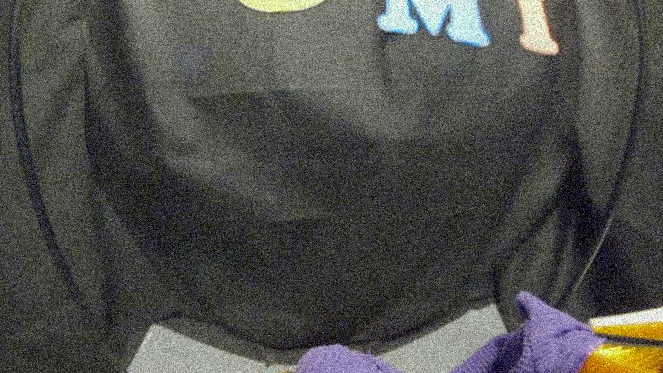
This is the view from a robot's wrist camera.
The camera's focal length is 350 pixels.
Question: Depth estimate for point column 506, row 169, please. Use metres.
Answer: 0.858

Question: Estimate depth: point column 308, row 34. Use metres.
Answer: 0.737

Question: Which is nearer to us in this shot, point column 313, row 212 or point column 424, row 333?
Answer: point column 313, row 212

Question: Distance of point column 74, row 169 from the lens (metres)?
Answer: 0.774

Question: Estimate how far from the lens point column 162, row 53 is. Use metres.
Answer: 0.758

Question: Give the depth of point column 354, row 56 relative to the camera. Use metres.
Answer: 0.750

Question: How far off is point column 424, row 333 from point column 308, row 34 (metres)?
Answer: 1.068

